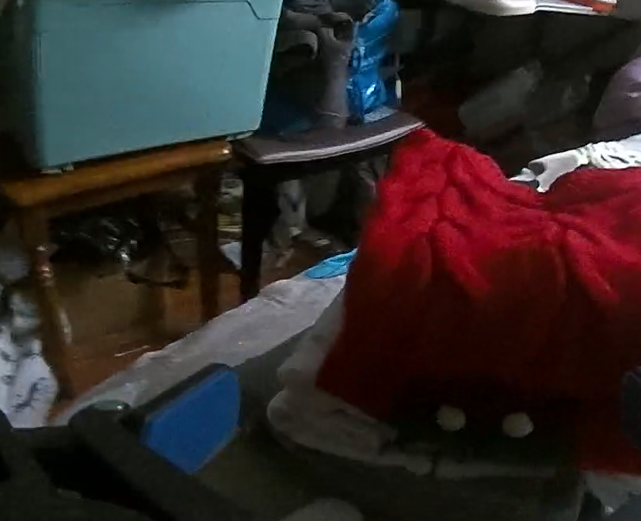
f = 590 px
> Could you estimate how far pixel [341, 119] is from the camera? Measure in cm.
The depth is 118.6 cm.
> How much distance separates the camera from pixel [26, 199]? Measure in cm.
Estimated at 85.9 cm.
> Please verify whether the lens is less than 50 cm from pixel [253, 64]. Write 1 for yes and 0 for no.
0
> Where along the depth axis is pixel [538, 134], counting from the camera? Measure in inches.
64.3 in from the camera.
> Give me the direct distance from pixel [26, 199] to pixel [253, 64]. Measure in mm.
451 mm or so.
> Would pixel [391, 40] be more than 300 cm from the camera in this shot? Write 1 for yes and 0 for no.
0
